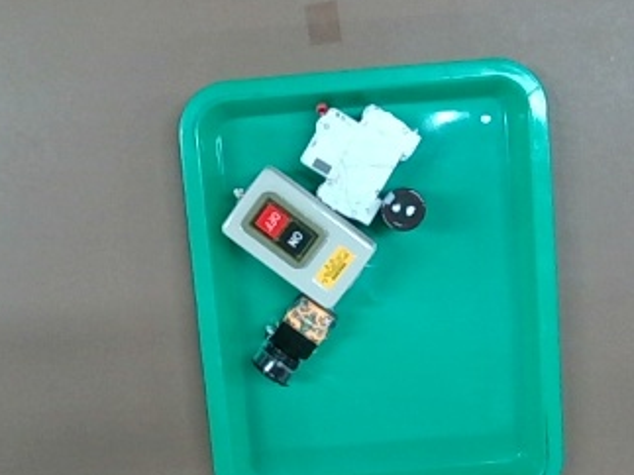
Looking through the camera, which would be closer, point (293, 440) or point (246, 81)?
point (246, 81)

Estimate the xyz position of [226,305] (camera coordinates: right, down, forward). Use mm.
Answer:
(-67, 51, 570)

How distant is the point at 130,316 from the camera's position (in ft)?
1.943

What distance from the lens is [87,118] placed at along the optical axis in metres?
0.581

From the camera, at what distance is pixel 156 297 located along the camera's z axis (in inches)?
23.24

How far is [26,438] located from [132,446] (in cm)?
8.5

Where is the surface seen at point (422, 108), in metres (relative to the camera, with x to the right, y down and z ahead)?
(0.079, -0.095, 0.570)

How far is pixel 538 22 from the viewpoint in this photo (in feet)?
1.857

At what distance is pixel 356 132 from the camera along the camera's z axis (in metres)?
0.541

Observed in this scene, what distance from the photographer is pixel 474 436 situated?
0.589 m

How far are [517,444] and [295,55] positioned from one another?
1.127ft

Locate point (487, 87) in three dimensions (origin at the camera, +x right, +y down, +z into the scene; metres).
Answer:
(0.124, -0.108, 0.554)

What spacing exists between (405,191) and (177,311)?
0.658 ft

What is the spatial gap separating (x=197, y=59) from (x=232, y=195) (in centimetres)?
10.4

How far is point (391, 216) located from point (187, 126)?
0.160 m

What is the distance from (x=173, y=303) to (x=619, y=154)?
358 mm

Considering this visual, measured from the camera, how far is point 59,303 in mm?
593

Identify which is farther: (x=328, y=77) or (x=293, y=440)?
(x=293, y=440)

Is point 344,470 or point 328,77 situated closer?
point 328,77

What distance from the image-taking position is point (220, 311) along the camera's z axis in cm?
56.4

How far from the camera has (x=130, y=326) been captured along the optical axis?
0.593m
